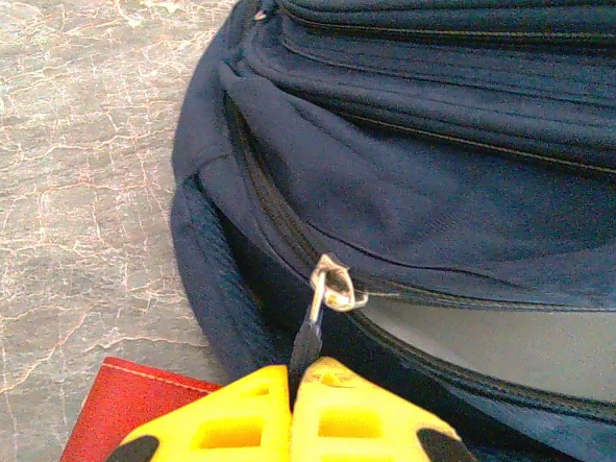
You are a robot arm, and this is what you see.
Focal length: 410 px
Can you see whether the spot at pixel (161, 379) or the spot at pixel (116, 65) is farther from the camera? spot at pixel (116, 65)
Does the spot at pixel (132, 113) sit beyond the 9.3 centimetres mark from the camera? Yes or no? Yes
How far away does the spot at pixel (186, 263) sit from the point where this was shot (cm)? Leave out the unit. 15.8
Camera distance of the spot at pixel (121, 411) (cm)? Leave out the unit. 13.3
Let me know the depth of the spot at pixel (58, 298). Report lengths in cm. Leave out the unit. 16.0
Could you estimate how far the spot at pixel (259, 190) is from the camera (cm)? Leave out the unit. 14.3
